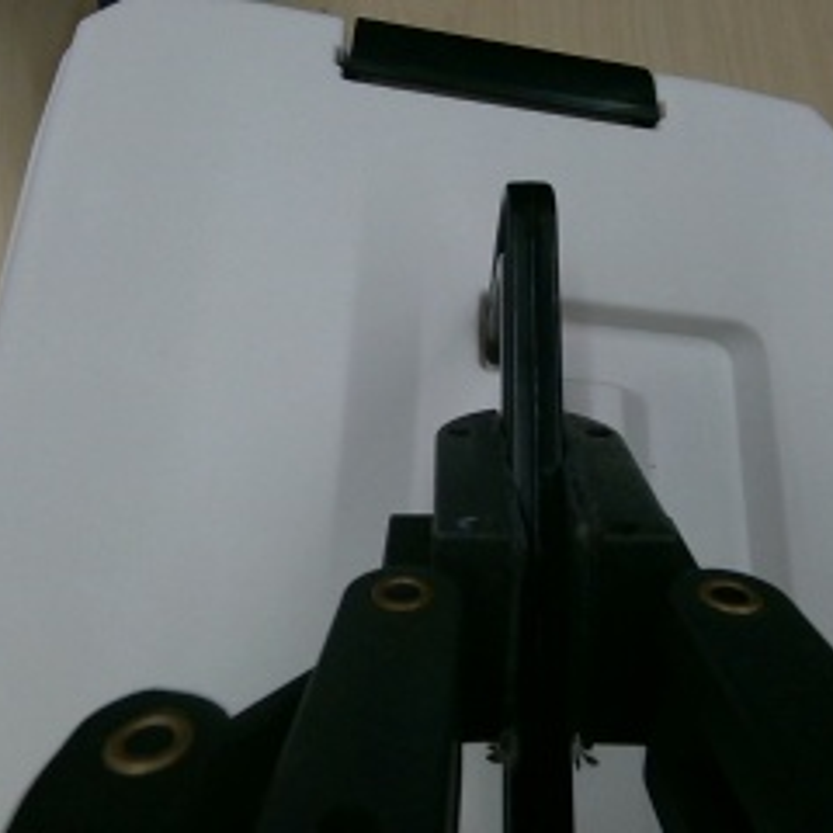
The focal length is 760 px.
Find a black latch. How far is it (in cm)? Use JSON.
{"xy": [501, 71], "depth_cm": 15.1}
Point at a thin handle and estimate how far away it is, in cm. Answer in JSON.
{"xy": [529, 314], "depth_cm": 9.9}
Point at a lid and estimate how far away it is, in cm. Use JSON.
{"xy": [196, 432], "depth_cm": 10.9}
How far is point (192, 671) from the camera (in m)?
0.095
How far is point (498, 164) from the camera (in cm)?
14.5
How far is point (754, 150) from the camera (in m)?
0.161
